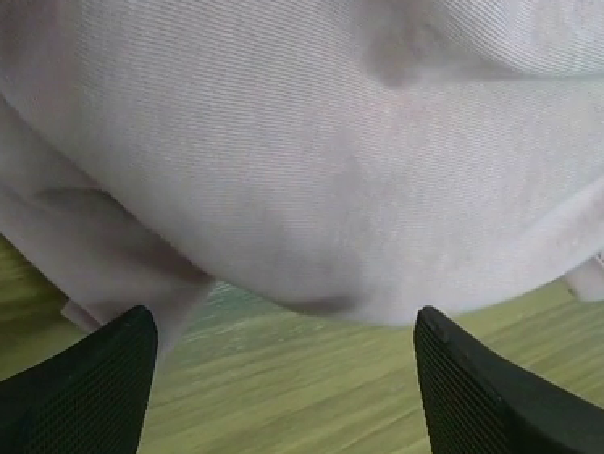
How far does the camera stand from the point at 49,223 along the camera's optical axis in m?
0.143

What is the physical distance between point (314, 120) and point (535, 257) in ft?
0.303

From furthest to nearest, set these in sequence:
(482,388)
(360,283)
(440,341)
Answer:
1. (360,283)
2. (440,341)
3. (482,388)

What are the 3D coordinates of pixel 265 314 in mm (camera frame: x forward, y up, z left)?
(191, -26, 11)

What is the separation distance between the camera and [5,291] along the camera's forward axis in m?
0.145

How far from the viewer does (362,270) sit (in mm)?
150

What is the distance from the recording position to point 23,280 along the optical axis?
0.147 metres

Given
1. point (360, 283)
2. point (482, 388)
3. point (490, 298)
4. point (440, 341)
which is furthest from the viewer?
point (490, 298)

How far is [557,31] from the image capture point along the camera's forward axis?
0.411ft

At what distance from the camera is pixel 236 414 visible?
0.195m

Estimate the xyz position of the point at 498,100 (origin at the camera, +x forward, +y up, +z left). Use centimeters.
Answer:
(14.8, 2.9, -4.6)

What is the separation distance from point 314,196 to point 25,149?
62 mm

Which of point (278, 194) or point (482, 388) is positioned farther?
point (278, 194)

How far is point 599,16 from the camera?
0.127m

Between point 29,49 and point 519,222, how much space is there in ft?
0.414

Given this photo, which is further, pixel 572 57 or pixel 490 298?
pixel 490 298

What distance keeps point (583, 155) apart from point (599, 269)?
0.071 meters

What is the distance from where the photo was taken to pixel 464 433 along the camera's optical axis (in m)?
0.103

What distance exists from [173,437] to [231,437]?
0.067ft

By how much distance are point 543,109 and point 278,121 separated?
0.074 meters

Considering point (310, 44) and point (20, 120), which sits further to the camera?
point (20, 120)

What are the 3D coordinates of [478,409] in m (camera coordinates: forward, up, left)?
(0.094, -0.027, -0.027)

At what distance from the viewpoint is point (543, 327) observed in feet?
0.937
